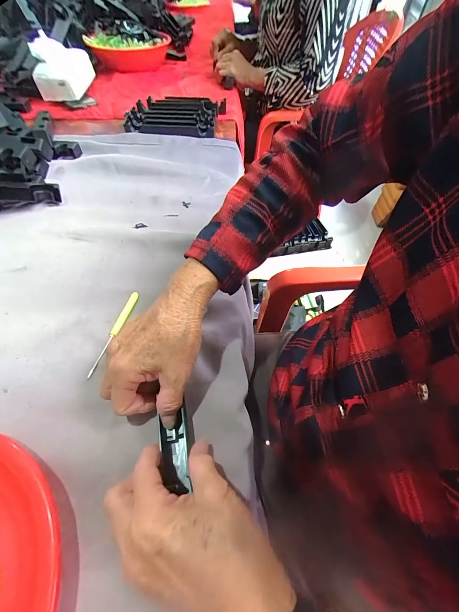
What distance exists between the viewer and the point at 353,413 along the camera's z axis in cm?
21.6

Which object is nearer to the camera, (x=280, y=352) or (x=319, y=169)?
(x=319, y=169)

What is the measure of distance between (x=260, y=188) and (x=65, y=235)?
0.336m

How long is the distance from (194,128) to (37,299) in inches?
19.09

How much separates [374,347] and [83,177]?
55.7 cm

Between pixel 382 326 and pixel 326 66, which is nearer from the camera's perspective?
pixel 382 326

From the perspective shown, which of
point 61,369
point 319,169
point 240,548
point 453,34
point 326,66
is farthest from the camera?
point 326,66

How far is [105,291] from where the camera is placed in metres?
0.361

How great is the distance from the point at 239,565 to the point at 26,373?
28.4cm

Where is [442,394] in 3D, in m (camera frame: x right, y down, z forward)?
(0.125, 0.052, 0.152)

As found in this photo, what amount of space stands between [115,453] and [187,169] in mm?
480

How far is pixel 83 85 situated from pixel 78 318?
819 mm

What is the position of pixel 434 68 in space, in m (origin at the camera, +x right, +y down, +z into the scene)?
(0.136, -0.157, 0.177)

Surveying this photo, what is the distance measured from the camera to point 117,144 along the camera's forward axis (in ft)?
1.886

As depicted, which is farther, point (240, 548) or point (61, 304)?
point (61, 304)

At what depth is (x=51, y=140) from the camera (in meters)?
0.531

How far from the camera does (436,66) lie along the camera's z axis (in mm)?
177

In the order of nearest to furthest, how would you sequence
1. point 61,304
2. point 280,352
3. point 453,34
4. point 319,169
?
point 453,34 < point 319,169 < point 61,304 < point 280,352

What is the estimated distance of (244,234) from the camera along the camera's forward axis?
248mm

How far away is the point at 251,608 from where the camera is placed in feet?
0.427

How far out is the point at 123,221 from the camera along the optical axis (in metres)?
0.446

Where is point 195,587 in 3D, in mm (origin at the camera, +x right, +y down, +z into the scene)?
(-18, 151, 140)
